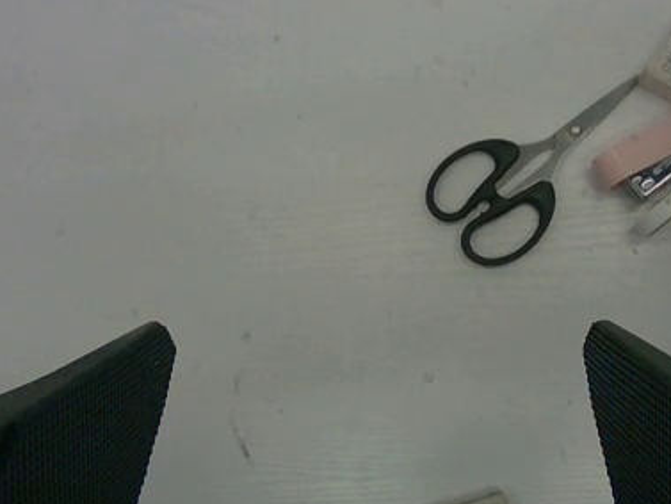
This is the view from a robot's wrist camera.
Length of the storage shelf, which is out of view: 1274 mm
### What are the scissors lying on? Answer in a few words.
A pale, flat surface

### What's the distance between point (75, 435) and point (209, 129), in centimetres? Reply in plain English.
Just about 27.4 centimeters.

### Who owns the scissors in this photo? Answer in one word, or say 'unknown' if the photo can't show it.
Unknown

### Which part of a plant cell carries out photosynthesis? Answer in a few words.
The chloroplast

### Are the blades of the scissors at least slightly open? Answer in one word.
Yes

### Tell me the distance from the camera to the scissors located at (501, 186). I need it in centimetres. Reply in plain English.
32.4 centimeters from the camera.

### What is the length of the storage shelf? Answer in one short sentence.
The storage shelf is 1274 mm long.

